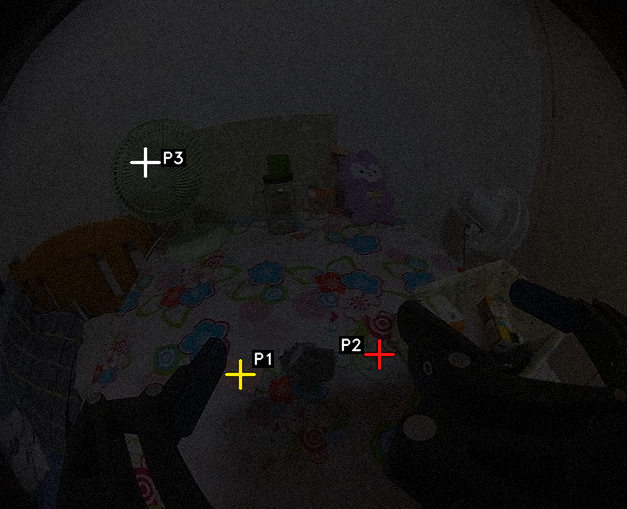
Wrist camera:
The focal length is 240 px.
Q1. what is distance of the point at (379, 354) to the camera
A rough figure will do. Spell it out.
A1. twelve inches

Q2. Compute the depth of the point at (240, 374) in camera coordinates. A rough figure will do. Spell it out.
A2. eleven inches

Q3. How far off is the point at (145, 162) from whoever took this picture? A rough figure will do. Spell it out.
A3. thirteen inches

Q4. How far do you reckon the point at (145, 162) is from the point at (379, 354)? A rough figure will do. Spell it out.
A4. twenty inches

